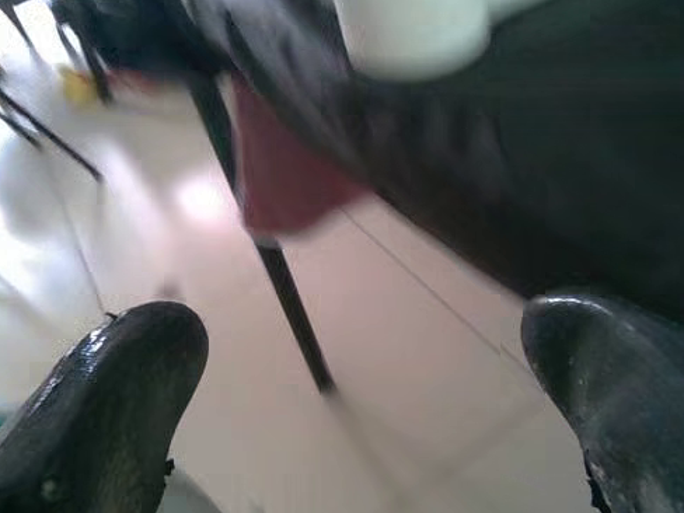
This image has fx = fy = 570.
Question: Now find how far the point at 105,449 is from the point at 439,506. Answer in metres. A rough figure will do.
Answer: 0.88 m

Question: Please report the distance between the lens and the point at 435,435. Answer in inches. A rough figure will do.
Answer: 36 in

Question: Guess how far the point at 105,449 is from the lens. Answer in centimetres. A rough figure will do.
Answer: 7 cm

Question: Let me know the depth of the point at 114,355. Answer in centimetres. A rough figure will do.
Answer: 7 cm

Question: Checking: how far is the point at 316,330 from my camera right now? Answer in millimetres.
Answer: 1123 mm

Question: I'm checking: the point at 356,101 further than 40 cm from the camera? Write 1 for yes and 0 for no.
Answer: 0

